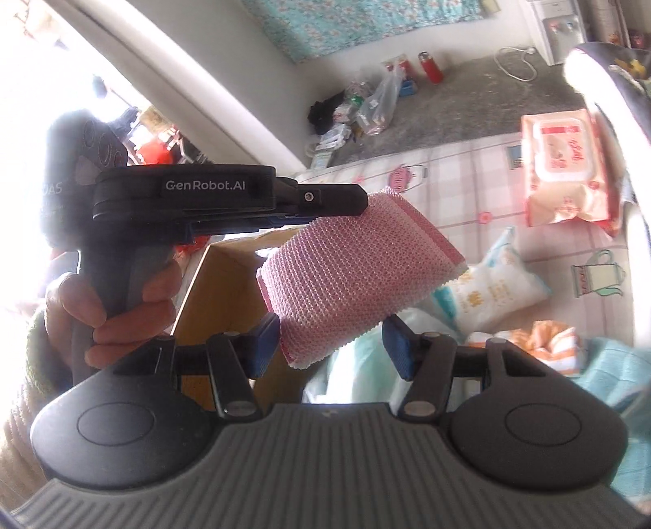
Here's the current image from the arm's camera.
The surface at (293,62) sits 5.7 feet from the camera.
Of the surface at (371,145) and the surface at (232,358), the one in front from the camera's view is the surface at (232,358).
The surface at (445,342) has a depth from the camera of 0.3 feet.
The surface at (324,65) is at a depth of 5.6 feet.
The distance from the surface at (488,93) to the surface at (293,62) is 4.0 feet.
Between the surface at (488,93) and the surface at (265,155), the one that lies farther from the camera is the surface at (265,155).
